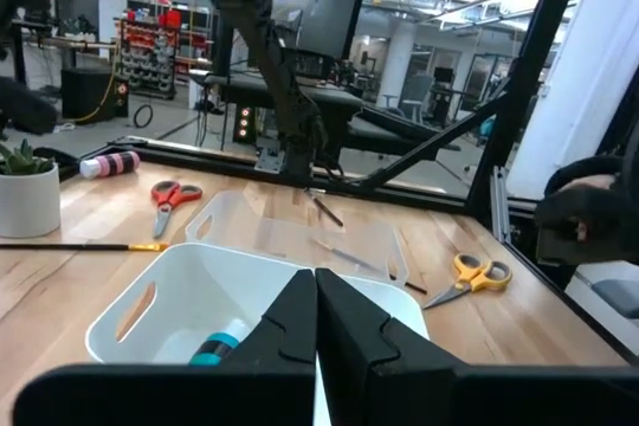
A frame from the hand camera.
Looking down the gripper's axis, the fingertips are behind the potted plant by 300 mm.
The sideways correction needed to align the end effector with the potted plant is 290 mm left.
